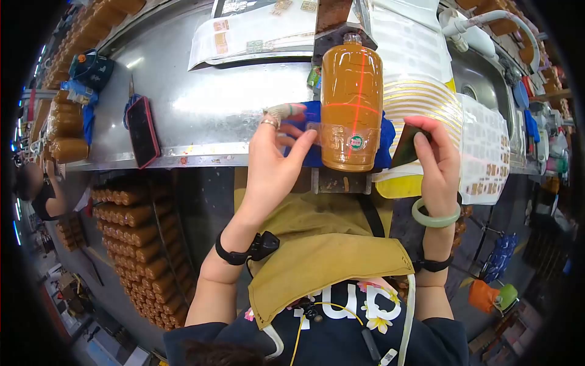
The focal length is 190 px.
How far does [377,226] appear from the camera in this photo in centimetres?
40.3

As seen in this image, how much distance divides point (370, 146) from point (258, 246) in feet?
0.769

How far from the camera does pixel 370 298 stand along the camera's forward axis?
0.186 meters

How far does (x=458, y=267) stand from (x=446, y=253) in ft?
5.636

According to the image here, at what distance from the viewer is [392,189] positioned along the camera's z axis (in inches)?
12.89

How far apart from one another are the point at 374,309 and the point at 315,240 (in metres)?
0.134

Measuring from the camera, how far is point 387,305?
0.572ft

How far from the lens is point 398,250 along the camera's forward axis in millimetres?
201

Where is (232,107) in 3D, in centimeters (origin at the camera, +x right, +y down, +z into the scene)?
(-12.6, -13.3, 32.6)

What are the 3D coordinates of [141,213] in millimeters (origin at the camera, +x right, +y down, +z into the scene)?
(-824, 194, 714)

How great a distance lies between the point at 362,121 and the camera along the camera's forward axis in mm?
206

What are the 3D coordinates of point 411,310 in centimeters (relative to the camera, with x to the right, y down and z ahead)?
(12.5, 14.8, 13.9)

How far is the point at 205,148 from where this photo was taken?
1.097ft

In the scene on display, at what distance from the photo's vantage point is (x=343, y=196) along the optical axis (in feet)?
1.473

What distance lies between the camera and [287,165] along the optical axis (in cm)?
22.3

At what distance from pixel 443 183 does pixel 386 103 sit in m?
0.193
